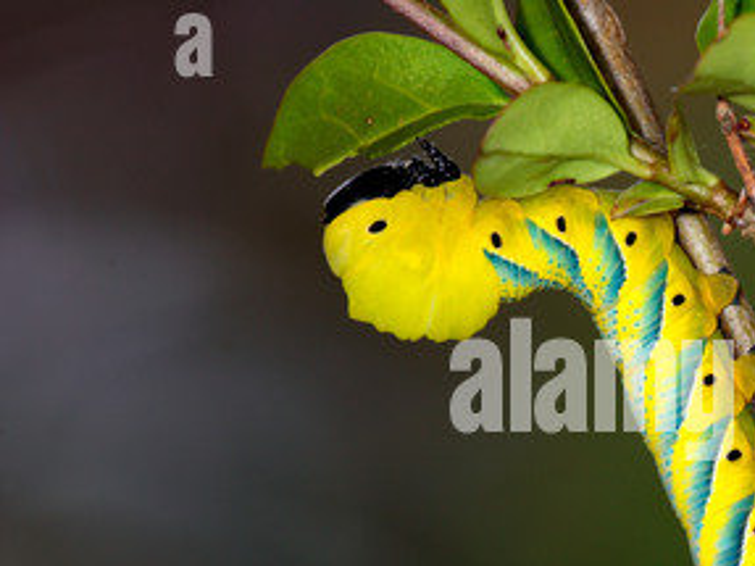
In the real scene, the spot at (653, 383) and the green leaf at (374, 101) are separated by eight centimetres, point to point.
The depth of the spot at (653, 383) is thirty-three centimetres.
The photo places the green leaf at (374, 101) at a depth of twenty-seven centimetres.
Out of the spot at (593, 46) and the spot at (532, 248), closest to the camera is the spot at (593, 46).
The camera is separated from the spot at (685, 335) by thirty-two centimetres.
The vector from the spot at (532, 248) to the spot at (593, 46) has a length of six centimetres.
